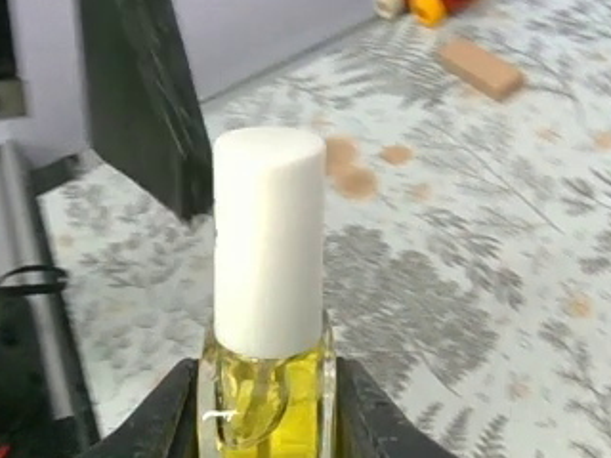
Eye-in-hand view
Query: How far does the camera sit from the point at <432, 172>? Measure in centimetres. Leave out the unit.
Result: 60.6
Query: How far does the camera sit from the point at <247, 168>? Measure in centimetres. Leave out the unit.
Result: 10.7
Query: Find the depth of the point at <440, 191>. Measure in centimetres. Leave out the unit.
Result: 59.0
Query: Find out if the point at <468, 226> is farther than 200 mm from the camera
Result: Yes.
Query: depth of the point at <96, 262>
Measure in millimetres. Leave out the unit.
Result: 634
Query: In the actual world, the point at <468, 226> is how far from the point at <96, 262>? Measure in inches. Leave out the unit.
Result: 11.1
